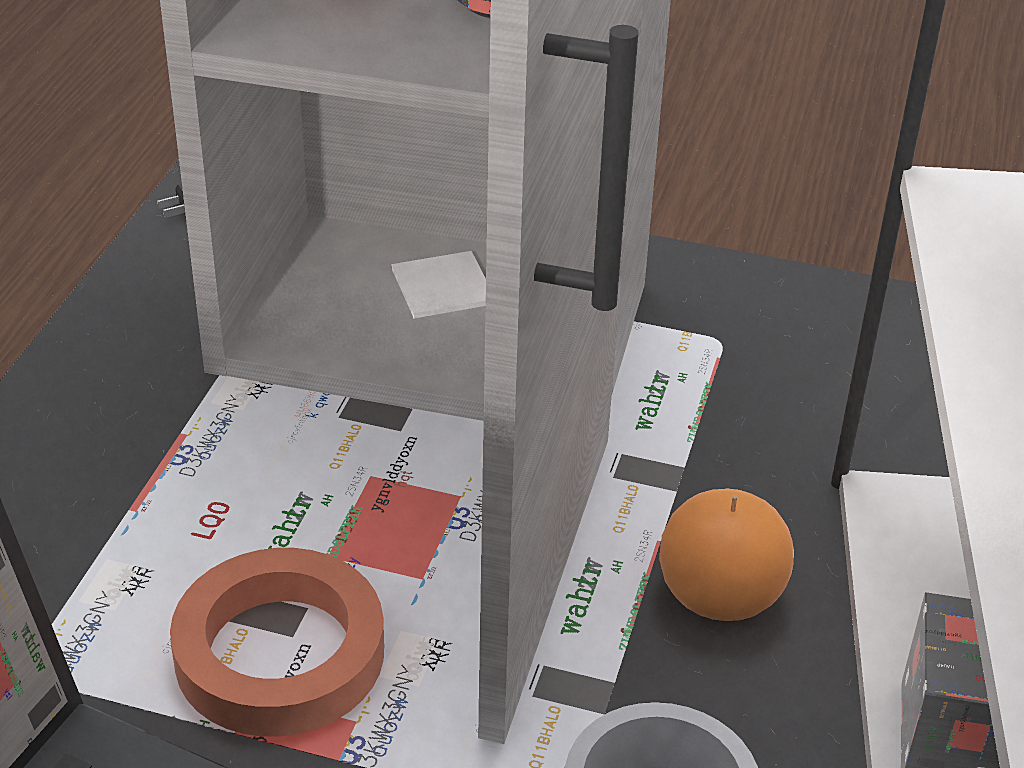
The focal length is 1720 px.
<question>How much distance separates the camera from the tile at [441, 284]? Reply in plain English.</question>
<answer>I'd say 115.7 cm.</answer>
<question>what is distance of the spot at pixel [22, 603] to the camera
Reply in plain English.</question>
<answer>It's about 83.6 cm away.</answer>
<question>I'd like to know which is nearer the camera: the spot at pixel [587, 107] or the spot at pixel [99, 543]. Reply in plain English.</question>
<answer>The spot at pixel [587, 107] is the nearer one.</answer>
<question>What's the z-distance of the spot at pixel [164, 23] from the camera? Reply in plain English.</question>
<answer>Close to 94.9 cm.</answer>
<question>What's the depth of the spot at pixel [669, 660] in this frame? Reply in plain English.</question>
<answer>Maybe 93.6 cm.</answer>
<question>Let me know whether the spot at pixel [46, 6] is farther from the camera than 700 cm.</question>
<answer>no</answer>
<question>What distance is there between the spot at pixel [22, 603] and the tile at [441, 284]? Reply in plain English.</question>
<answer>Close to 41.2 cm.</answer>
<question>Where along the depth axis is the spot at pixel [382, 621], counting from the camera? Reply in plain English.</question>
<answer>Roughly 91.9 cm from the viewpoint.</answer>
